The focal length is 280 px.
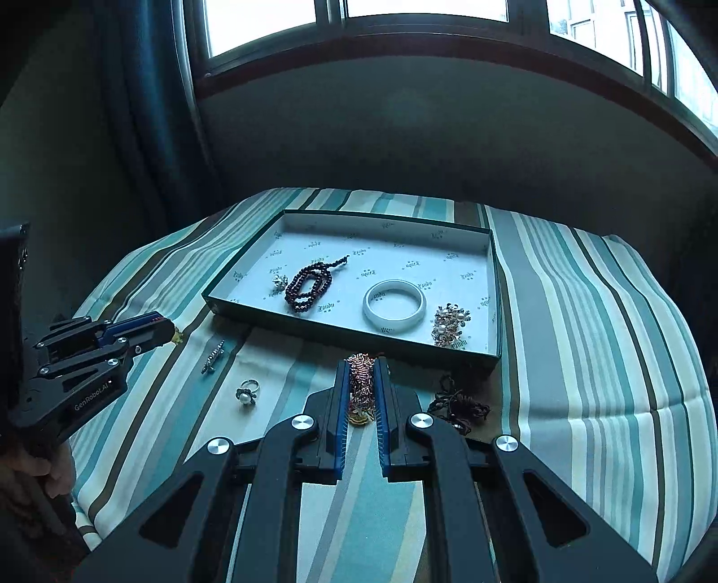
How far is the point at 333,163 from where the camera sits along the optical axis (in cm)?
76.3

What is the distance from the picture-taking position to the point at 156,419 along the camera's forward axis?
8.36 inches

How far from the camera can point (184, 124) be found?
2.029ft

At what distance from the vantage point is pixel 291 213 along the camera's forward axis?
427 millimetres

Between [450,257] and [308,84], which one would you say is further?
[308,84]

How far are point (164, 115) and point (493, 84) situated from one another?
93.8cm

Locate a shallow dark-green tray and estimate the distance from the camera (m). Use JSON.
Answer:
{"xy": [354, 334], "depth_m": 0.242}

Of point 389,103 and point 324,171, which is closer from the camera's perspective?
point 389,103

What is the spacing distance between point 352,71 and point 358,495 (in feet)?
2.761

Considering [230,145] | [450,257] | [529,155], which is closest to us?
[450,257]

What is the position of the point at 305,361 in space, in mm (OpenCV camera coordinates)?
(-57, 58, 262)

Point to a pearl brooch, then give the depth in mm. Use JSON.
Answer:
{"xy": [450, 324], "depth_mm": 264}

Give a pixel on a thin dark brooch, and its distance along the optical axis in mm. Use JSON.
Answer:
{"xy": [212, 355], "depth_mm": 257}

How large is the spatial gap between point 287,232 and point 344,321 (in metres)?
0.225

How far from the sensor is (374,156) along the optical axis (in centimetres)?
71.6

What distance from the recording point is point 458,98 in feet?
1.734

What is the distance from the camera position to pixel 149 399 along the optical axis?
0.228 m

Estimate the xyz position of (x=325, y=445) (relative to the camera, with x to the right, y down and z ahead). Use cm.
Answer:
(-1.1, 4.1, 7.0)

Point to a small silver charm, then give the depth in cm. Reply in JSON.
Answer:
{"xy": [279, 281], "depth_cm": 33.5}

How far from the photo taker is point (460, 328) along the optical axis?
0.275 meters

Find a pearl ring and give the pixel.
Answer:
(246,394)

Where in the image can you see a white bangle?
(395, 305)

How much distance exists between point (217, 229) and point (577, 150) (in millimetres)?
932
